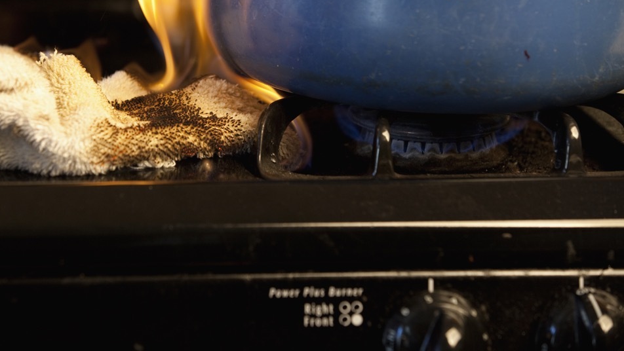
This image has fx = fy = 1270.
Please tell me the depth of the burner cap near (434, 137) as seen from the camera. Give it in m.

Roughly 0.575 m

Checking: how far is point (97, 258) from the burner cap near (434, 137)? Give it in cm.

Roughly 17.0 cm

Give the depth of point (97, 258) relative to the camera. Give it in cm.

Roughly 49.6 cm

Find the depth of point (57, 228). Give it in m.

Roughly 0.493 m

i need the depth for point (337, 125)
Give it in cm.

Roughly 61.5 cm

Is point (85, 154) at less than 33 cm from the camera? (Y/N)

N

